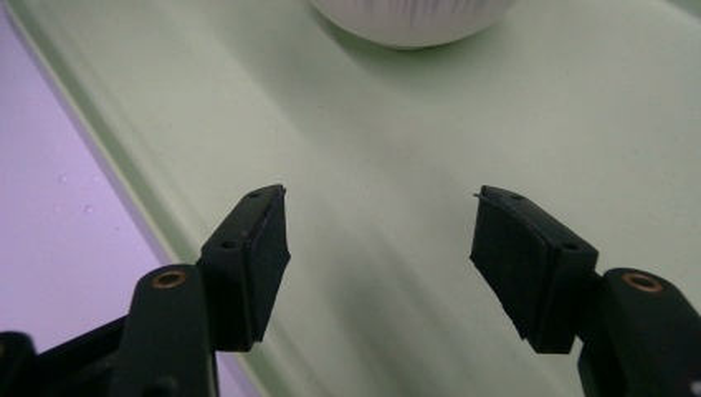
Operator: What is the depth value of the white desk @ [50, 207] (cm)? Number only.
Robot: 15.9
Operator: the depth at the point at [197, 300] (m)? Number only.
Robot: 0.062
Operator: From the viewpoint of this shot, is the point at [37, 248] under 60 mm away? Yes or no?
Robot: No
